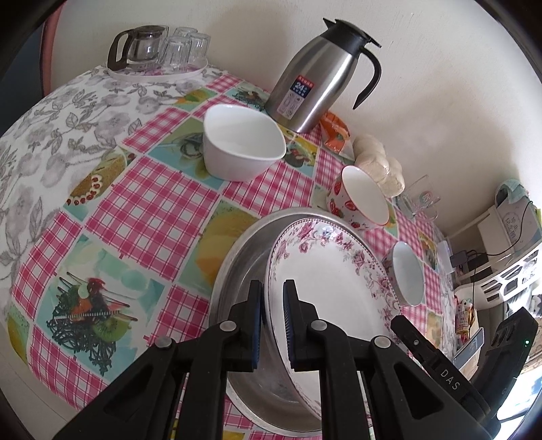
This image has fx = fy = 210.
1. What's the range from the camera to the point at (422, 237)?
48.8 cm
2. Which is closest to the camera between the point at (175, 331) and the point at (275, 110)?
The point at (175, 331)
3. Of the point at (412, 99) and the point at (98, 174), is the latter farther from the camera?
No
